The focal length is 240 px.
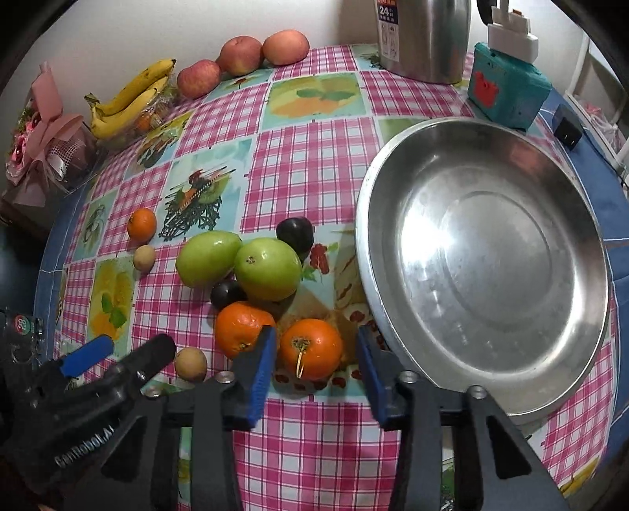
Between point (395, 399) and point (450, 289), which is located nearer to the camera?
point (395, 399)

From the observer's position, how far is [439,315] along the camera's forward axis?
0.463 ft

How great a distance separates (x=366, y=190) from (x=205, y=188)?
166 mm

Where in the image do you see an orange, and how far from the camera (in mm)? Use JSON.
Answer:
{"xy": [311, 347], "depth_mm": 123}

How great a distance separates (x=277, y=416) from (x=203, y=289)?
0.115m

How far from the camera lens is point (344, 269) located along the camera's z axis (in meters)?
0.165

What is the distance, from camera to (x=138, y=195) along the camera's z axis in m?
0.249

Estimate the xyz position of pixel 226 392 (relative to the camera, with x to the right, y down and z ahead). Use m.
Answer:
(-0.029, 0.040, 0.069)

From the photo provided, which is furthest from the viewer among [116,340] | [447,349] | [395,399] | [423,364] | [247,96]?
[247,96]

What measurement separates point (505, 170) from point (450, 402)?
20.9cm

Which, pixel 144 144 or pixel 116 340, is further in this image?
pixel 144 144

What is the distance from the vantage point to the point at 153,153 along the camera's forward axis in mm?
268

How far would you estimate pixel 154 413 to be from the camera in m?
0.054

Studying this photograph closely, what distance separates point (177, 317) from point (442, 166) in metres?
0.259

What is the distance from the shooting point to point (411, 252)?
0.515 ft

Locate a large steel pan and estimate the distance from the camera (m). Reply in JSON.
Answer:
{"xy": [488, 267], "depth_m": 0.143}

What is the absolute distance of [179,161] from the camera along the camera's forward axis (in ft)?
0.805

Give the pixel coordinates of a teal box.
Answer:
(507, 89)

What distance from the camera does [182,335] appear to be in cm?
17.5

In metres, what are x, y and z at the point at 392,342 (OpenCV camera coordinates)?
(0.040, 0.036, 0.113)

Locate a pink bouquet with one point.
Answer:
[43, 130]
